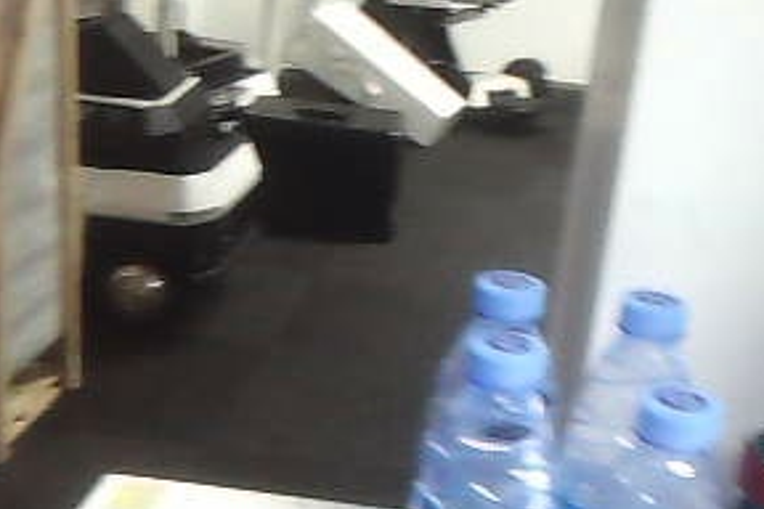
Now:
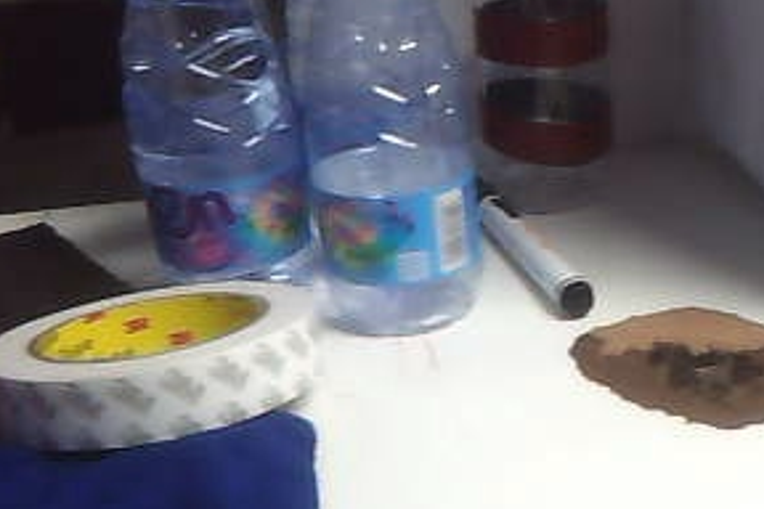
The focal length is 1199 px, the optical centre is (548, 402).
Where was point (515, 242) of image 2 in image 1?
out of view
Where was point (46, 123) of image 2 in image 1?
[289, 229]
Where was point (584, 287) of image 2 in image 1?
out of view
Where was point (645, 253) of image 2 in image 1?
out of view
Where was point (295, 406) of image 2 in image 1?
out of view
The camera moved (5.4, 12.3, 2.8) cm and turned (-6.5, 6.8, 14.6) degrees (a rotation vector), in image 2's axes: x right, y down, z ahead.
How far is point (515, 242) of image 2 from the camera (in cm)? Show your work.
In image 1: out of view, so can't triangulate
Depth by eye ≈ 54.5 cm
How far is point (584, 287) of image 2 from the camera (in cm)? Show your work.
In image 1: out of view, so can't triangulate
Depth by eye ≈ 50.5 cm
